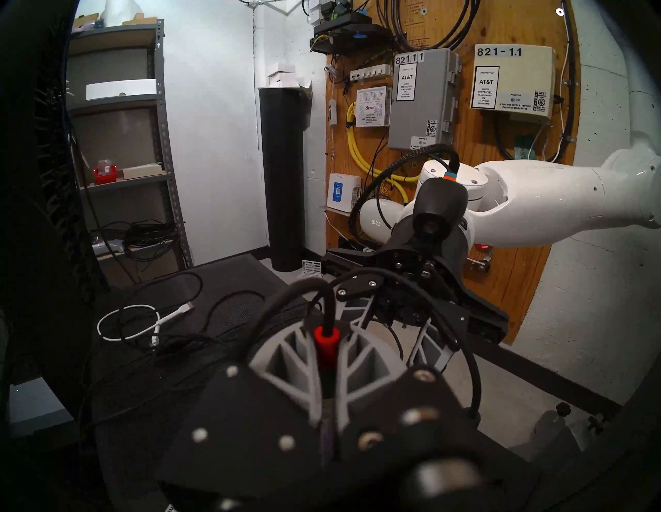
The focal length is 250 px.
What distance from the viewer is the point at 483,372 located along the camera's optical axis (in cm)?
103.1

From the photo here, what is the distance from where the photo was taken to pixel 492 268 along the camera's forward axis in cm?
96.6

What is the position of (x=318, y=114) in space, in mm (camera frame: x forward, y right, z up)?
(1470, -67, 848)

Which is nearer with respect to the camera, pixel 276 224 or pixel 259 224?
pixel 276 224

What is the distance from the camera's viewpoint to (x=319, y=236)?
1.780 meters

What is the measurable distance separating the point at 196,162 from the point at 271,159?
1.530 feet

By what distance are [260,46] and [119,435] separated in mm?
1958

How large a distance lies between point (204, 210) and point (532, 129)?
1747 millimetres

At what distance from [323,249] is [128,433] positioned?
5.295 ft

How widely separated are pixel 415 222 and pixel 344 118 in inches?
52.36

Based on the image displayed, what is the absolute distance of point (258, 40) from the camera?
1413mm

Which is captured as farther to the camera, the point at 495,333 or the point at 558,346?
the point at 558,346

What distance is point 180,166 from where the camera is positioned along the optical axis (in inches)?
55.92

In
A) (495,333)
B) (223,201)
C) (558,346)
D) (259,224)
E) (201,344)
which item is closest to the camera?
(495,333)

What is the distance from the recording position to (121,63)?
1004mm

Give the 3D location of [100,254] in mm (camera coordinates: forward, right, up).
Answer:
(1070, -1125, -2)

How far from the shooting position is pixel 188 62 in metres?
1.238

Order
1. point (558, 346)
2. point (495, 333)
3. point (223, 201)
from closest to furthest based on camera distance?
point (495, 333) → point (558, 346) → point (223, 201)

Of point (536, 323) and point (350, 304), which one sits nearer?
point (350, 304)

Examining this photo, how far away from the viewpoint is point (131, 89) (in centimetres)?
94.1

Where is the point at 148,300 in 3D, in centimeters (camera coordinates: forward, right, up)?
(40.8, -32.0, -8.1)

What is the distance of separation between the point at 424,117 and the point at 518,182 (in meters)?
0.763

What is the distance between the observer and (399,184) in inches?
45.94
